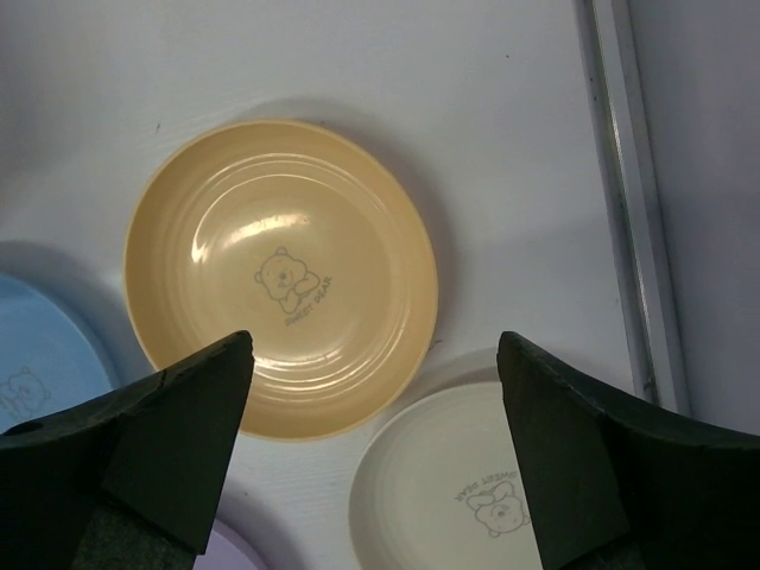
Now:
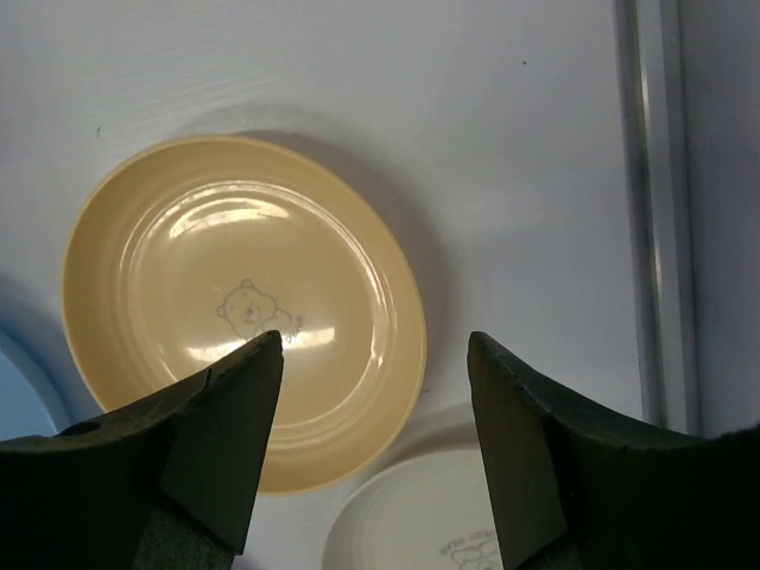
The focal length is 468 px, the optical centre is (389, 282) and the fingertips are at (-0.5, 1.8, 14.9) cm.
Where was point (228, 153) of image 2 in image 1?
[271, 137]
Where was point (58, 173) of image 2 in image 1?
[121, 165]
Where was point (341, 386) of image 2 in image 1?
[362, 340]
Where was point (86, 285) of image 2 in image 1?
[143, 256]
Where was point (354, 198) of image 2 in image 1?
[378, 168]
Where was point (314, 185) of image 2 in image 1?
[344, 161]
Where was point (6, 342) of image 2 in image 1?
[69, 311]
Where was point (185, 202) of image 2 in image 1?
[231, 181]
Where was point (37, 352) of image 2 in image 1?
[93, 323]
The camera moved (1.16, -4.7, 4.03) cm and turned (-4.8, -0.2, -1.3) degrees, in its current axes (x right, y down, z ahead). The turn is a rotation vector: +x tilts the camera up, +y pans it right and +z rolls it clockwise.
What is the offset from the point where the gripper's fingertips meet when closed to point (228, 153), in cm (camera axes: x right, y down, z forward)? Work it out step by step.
Same point in image 1: (271, 137)
Lens distortion: small
Without the rotation = (271, 137) rotated by (4.8, 0.2, 1.3) degrees = (273, 90)
Parallax in y = 90 - 153 = -63 px
Pixels from centre = 90 - 282 = -192 px
Depth = (focal length * move down - pixels from centre * move ahead) / parallax = (468 * (-4.7) - (-192) * 4.03) / (-63) = (-2199.6 - (-773.76)) / (-63) = -1425.84 / (-63) = 22.6 cm
Right of the camera = (x - centre x) * depth / focal length = (228 - 389) * 22.6 / 468 = -7.8 cm
Down from the camera = (y - centre y) * depth / focal length = (153 - 282) * 22.6 / 468 = -6.2 cm
Offset = (right, down, depth) - fingertips = (-7.8, -6.2, 22.6) - (-0.5, 1.8, 14.9) = (-7.3, -8.0, 7.7) cm
Between the fingers? no
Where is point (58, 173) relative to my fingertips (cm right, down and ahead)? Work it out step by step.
Same point in image 1: (121, 165)
Lens distortion: small
Without the rotation = (121, 165) rotated by (4.8, 0.2, 1.3) degrees = (120, 116)
Parallax in x = 120 - 58 = 62 px
Pixels from centre = 120 - 389 = -269 px
Depth = (focal length * move right - pixels from centre * move ahead) / parallax = (468 * 1.16 - (-269) * 4.03) / 62 = (542.88 - (-1084.07)) / 62 = 1626.95 / 62 = 26.2 cm
Right of the camera ≈ -18.8 cm
Down from the camera ≈ -6.1 cm
Offset = (right, down, depth) - fingertips = (-18.8, -6.1, 26.2) - (-0.5, 1.8, 14.9) = (-18.3, -7.9, 11.3) cm
Between the fingers? no
